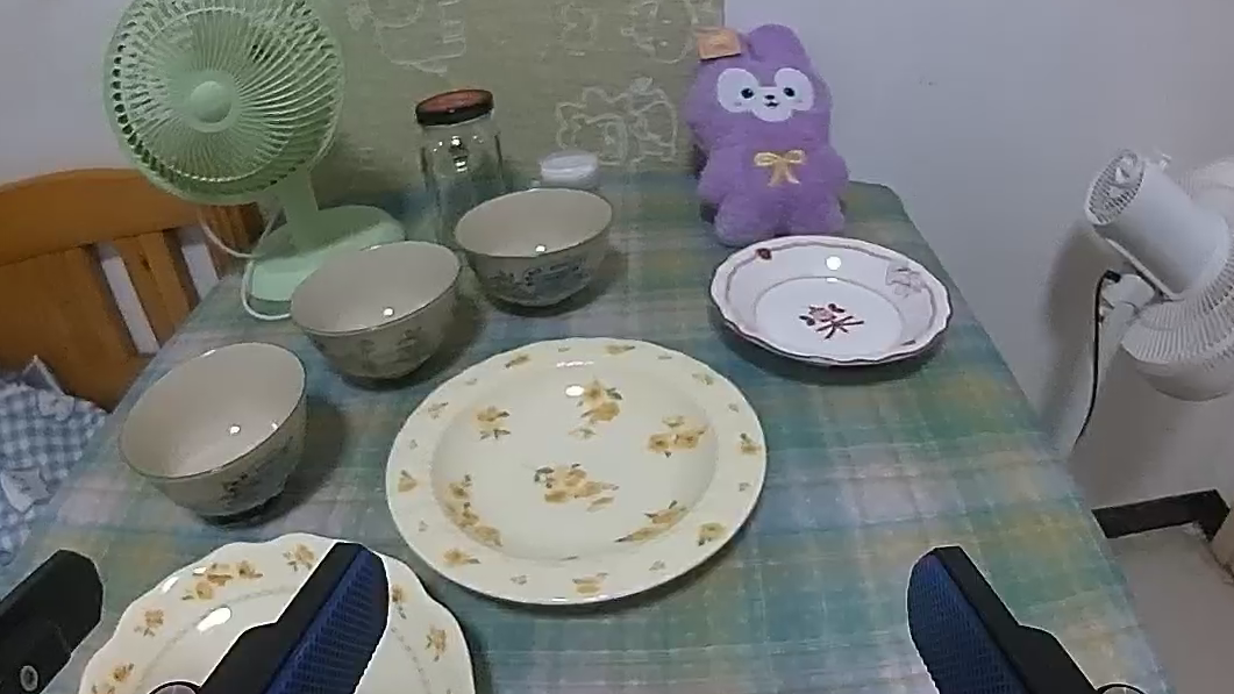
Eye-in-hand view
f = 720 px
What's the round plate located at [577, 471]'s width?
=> 202 millimeters
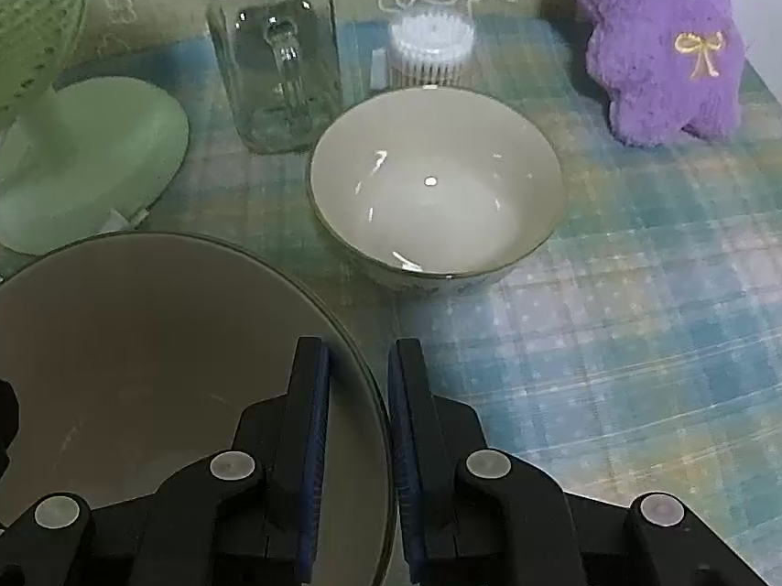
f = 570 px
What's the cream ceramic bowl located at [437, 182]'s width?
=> 116 millimeters
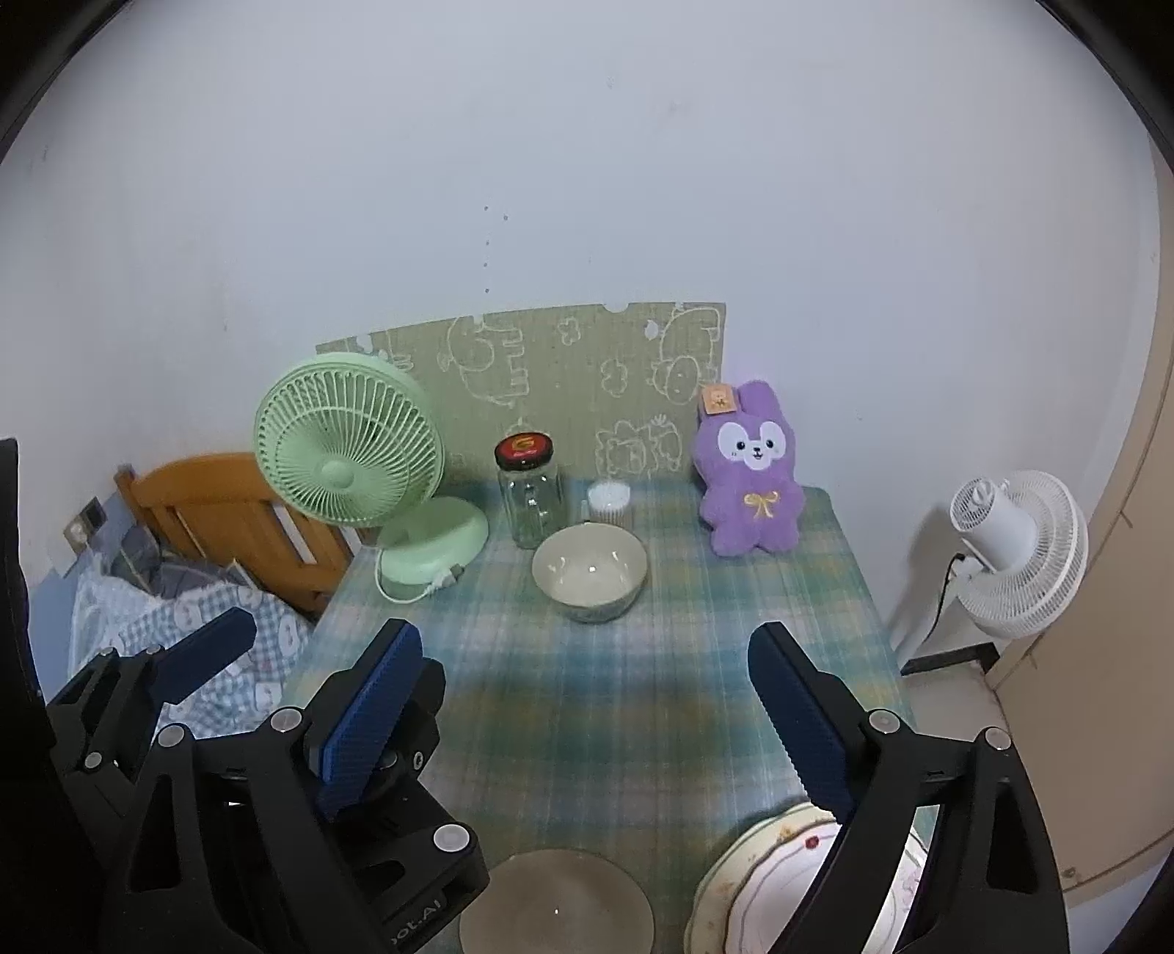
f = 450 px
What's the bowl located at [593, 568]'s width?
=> 113 millimeters
